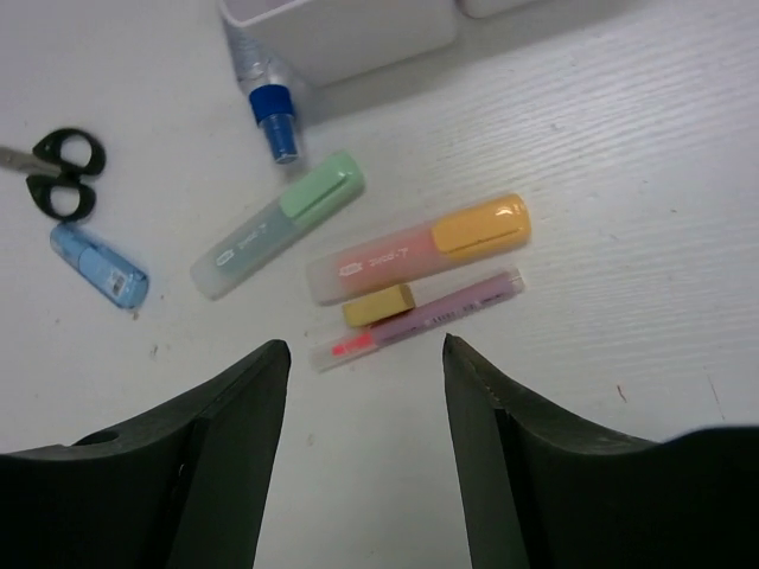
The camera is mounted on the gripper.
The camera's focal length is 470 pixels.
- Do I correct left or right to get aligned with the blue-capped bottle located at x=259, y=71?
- Left.
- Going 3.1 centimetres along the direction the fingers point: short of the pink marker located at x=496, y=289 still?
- Yes.
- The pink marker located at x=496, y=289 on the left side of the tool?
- No.
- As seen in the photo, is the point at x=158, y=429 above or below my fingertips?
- Below.
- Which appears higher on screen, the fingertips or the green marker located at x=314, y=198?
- The green marker located at x=314, y=198.
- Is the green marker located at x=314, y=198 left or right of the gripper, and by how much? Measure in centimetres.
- 2.9 centimetres to the left.
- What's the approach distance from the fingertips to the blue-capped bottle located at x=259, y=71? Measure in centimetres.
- 16.6 centimetres.
